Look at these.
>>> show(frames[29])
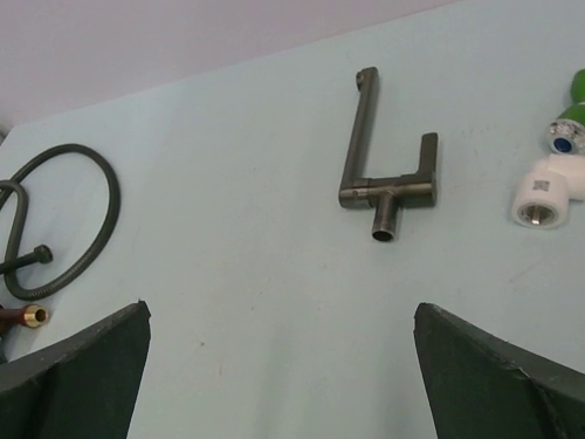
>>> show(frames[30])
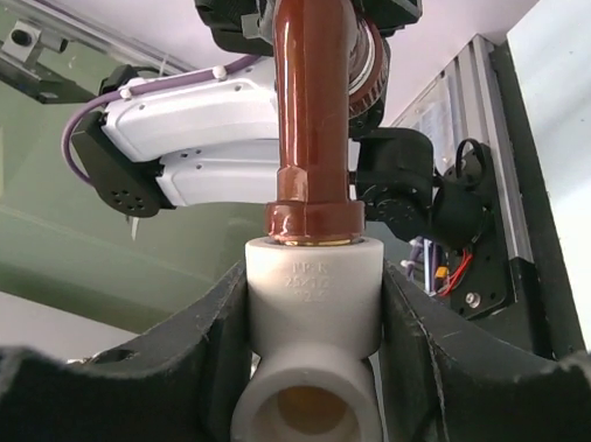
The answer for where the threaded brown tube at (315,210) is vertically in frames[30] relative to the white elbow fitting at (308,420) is up.
